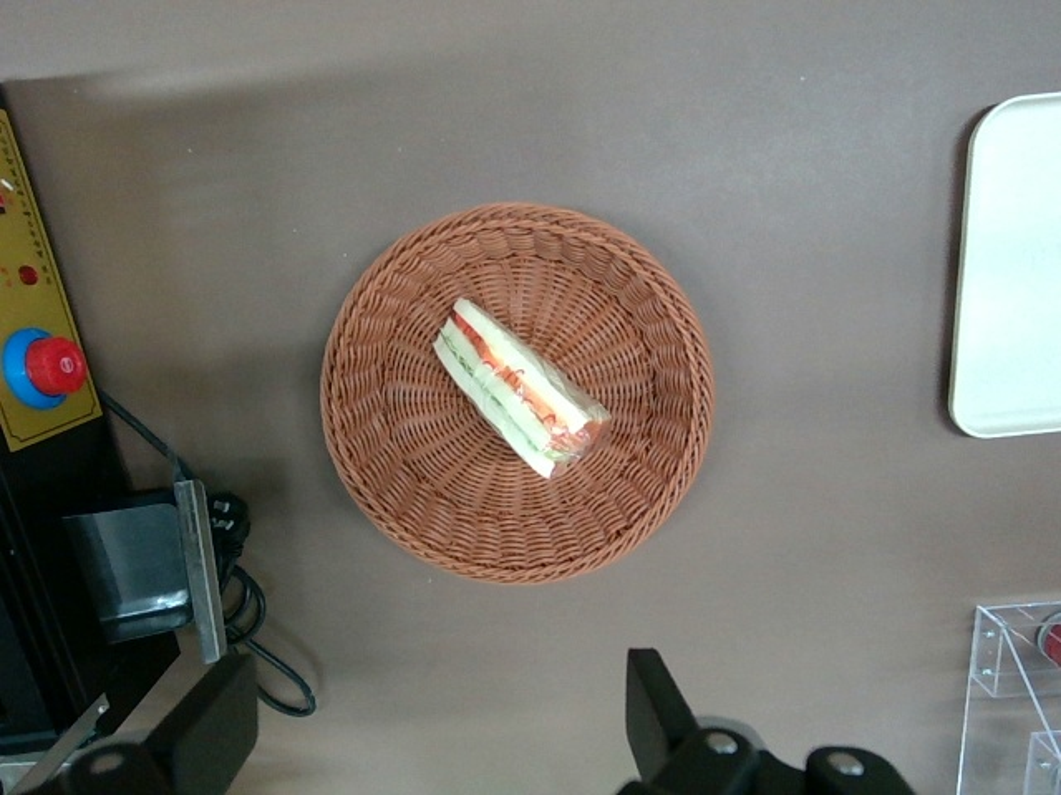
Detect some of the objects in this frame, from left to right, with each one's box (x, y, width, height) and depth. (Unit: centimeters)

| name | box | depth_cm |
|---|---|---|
| black yellow control box | [0, 109, 101, 343] | 44.1 |
| brown wicker basket | [322, 204, 391, 379] | 52.9 |
| wrapped sandwich | [434, 298, 176, 181] | 41.2 |
| white tray | [950, 93, 111, 344] | 52.7 |
| clear acrylic box | [958, 601, 103, 194] | 62.3 |

